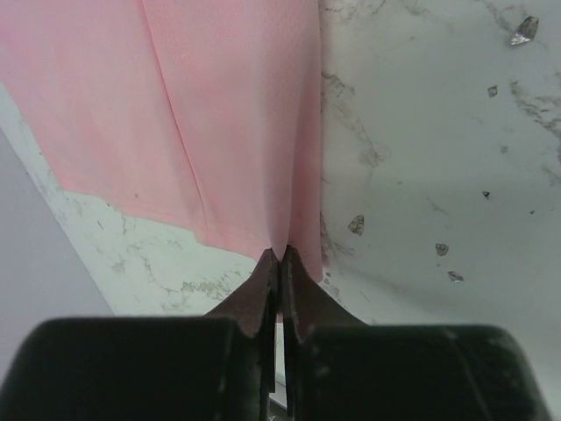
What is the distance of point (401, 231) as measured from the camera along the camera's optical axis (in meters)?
0.130

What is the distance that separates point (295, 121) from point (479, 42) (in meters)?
0.064

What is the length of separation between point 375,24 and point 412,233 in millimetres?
72

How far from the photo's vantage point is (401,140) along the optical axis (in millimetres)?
112

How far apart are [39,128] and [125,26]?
0.202 metres

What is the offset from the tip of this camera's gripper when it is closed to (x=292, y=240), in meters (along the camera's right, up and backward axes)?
(0.005, 0.005, -0.011)

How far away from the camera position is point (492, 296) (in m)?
0.119

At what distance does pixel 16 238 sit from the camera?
1.487 feet

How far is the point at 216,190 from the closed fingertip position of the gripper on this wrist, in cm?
6.2

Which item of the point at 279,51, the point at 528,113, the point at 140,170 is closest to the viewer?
the point at 528,113

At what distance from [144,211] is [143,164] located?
5.4 cm

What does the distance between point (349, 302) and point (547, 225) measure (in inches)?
3.68

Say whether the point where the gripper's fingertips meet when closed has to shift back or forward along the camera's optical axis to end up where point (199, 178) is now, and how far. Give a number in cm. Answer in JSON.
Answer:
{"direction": "forward", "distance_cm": 4.4}

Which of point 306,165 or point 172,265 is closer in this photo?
point 306,165

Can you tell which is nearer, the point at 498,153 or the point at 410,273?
the point at 498,153

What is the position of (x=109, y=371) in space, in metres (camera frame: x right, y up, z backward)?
(-0.016, -0.015, -0.031)

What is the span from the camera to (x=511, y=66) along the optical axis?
0.085 m

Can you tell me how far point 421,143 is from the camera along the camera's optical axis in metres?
0.108

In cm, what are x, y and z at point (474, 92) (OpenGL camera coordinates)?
(5.1, 3.2, -9.2)

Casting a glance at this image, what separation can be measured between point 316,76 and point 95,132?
19.6cm

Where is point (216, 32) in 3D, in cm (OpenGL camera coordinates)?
(-2.7, 7.0, -13.3)

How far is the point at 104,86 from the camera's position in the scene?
20.9cm

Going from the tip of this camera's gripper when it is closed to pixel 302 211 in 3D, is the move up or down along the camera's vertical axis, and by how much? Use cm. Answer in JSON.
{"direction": "up", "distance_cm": 1.9}

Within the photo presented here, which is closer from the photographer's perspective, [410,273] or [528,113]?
[528,113]

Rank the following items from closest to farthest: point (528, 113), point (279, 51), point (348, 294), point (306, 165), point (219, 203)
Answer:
point (528, 113) < point (279, 51) < point (306, 165) < point (348, 294) < point (219, 203)

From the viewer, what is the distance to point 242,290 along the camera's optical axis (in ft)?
0.316

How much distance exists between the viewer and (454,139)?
10.1 centimetres
